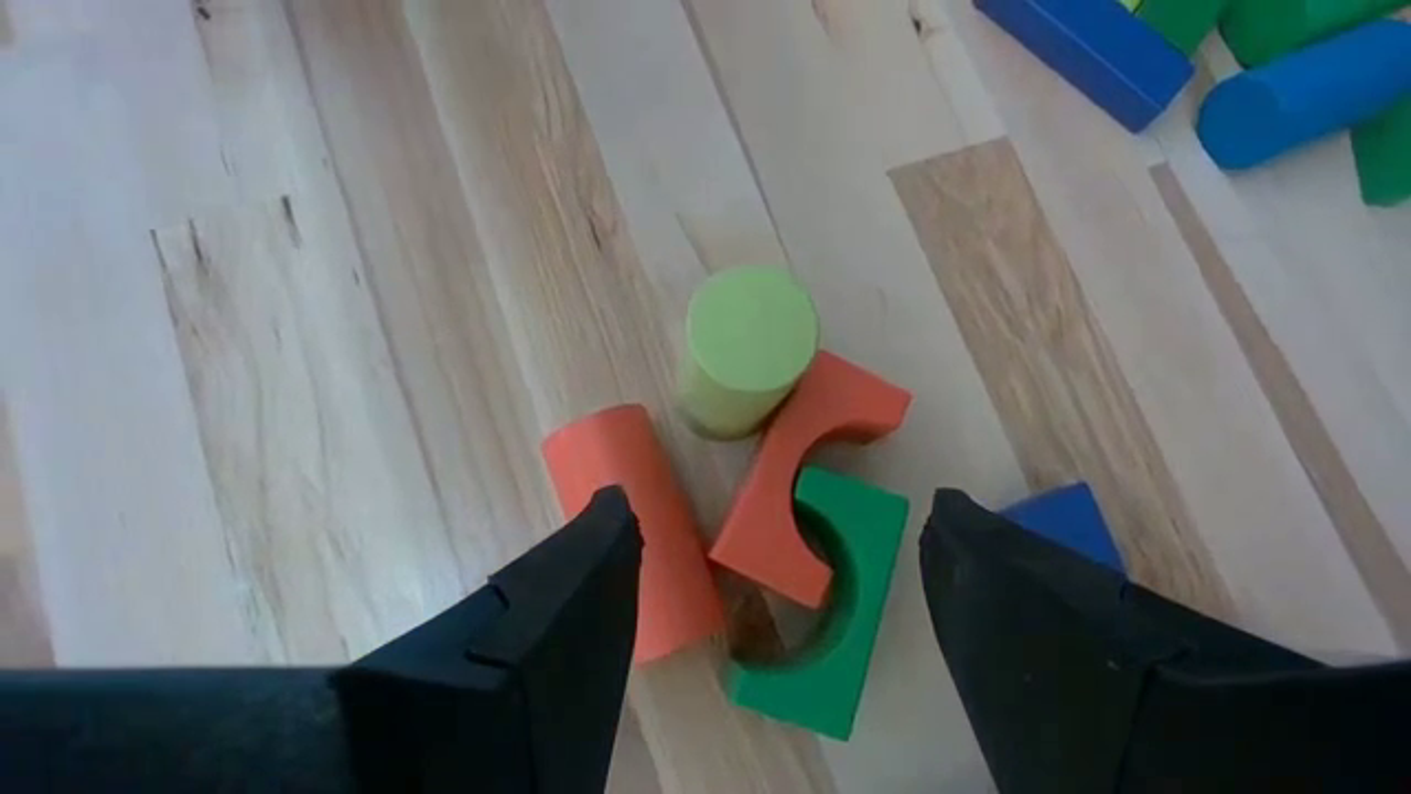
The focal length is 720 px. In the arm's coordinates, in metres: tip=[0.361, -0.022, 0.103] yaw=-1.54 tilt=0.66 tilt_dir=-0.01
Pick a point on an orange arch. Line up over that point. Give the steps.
Orange arch: pixel (792, 459)
Where the gripper would land: (747, 565)
Offset right in the picture ≈ 0.012 m
Offset up in the picture ≈ 0.026 m
Picture right, in the arm's axes = (cos(yaw), sin(yaw)) = (cos(-1.54), sin(-1.54)) = (0.031, -1.000)
Picture up, in the arm's axes = (-sin(yaw), cos(yaw)) = (1.000, 0.031)
Move = offset right × picture right + offset up × picture up = 0.012 × (0.031, -1.000) + 0.026 × (1.000, 0.031) = (0.026, -0.011) m
New position = tip + move = (0.361, -0.022) + (0.026, -0.011) = (0.387, -0.033) m
Length of the move = √(0.026² + (-0.011)²) = 0.028 m
Lined up already (within 0.02 m)? 0.028 ≥ 0.02, so no
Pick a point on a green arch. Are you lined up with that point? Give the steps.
Green arch: pixel (838, 607)
Where the gripper would land: (747, 565)
Offset right in the picture ≈ 0.025 m
Offset up in the picture ≈ -0.010 m
Picture right, in the arm's axes = (cos(yaw), sin(yaw)) = (cos(-1.54), sin(-1.54)) = (0.031, -1.000)
Picture up, in the arm's axes = (-sin(yaw), cos(yaw)) = (1.000, 0.031)
Move = offset right × picture right + offset up × picture up = 0.025 × (0.031, -1.000) + (-0.010) × (1.000, 0.031) = (-0.009, -0.025) m
New position = tip + move = (0.361, -0.022) + (-0.009, -0.025) = (0.352, -0.047) m
Length of the move = √((-0.009)² + (-0.025)²) = 0.027 m
Lined up (within 0.02 m)? 0.027 ≥ 0.02, so no
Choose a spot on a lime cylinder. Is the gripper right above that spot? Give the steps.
Lime cylinder: pixel (739, 349)
Where the gripper would land: (747, 565)
Offset right in the picture ≈ -0.003 m
Offset up in the picture ≈ 0.043 m
Picture right, in the arm's axes = (cos(yaw), sin(yaw)) = (cos(-1.54), sin(-1.54)) = (0.031, -1.000)
Picture up, in the arm's axes = (-sin(yaw), cos(yaw)) = (1.000, 0.031)
Move = offset right × picture right + offset up × picture up = -0.003 × (0.031, -1.000) + 0.043 × (1.000, 0.031) = (0.043, 0.004) m
New position = tip + move = (0.361, -0.022) + (0.043, 0.004) = (0.404, -0.018) m
Length of the move = √(0.043² + 0.004²) = 0.043 m
Lined up (within 0.02 m)? 0.043 ≥ 0.02, so no
